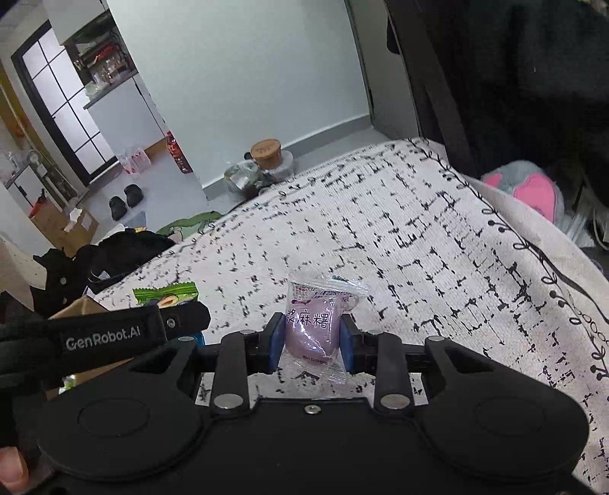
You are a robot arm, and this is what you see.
Estimate the distance from the camera to the spot at (319, 179). Report lengths in cm. Round it. Spell it out.
Thirty-six centimetres
Give me the depth of the spot at (254, 133). Report lengths in cm. Round it. Spell it out.
One hundred twenty-two centimetres
Is it more than 40 centimetres from the camera to the spot at (382, 243)? (yes/no)
No
How far is the spot at (254, 133) located from the spot at (149, 173)? Report lengths in cm. Round it. Spell it out.
One hundred fourteen centimetres
